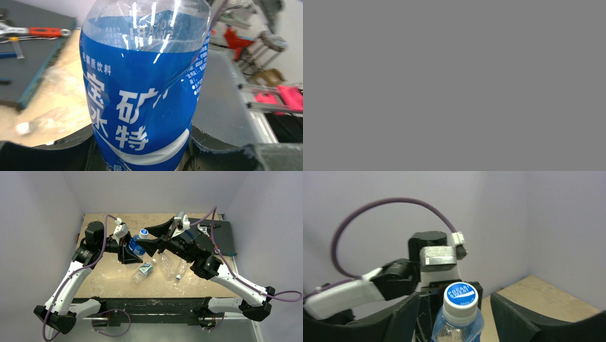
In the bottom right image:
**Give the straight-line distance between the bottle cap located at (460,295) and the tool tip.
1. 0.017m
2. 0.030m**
1

